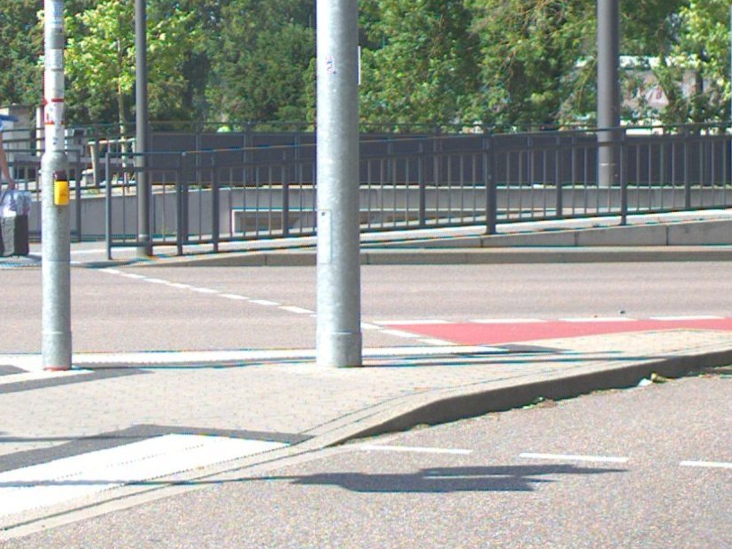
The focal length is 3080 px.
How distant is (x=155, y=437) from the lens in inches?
559

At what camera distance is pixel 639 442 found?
14.4m

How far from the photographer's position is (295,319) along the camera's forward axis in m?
21.3

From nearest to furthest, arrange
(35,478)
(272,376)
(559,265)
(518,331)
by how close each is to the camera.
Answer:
(35,478), (272,376), (518,331), (559,265)

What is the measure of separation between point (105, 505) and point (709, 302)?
1197cm

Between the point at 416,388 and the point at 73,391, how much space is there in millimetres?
1804

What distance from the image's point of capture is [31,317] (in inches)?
826

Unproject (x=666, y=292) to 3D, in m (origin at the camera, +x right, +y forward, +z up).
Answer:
(2.36, 24.32, -0.14)

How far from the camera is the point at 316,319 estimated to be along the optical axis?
70.1 feet

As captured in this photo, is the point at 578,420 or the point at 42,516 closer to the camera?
the point at 42,516

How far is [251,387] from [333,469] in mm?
3164

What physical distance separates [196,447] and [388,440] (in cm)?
102

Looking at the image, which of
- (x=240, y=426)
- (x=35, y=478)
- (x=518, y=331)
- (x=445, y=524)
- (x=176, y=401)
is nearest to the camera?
(x=445, y=524)

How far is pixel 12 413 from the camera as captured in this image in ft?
49.5

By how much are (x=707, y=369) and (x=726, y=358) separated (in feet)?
0.90

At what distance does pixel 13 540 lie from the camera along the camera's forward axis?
1105cm

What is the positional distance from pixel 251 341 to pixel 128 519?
7.88m

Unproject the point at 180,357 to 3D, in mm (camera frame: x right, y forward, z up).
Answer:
(-1088, 18080, -481)

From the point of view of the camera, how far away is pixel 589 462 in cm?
1361

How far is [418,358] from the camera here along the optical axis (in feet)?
58.0

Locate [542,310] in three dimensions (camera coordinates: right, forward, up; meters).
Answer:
(1.27, 22.41, -0.25)

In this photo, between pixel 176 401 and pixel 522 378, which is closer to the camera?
pixel 176 401

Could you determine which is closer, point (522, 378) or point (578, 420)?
point (578, 420)
